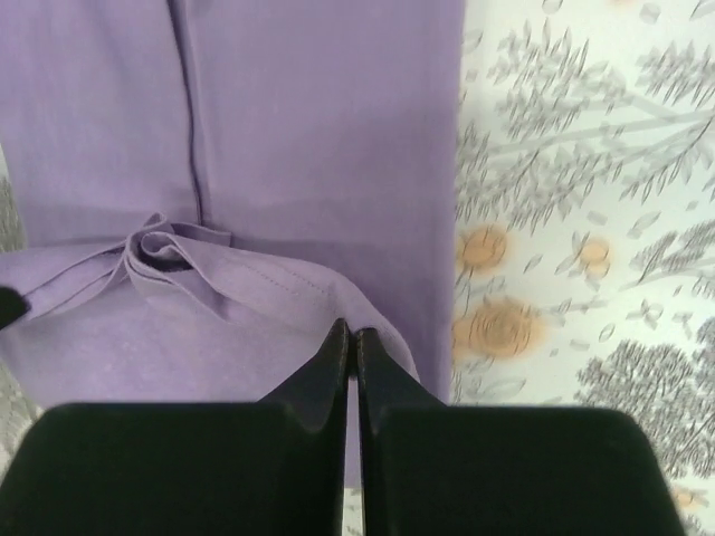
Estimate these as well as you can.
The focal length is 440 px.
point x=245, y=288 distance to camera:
16.7 cm
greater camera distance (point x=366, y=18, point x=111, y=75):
point x=111, y=75
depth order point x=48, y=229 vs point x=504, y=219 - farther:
point x=48, y=229
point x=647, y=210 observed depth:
17.1 cm
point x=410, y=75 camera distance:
17.1 cm
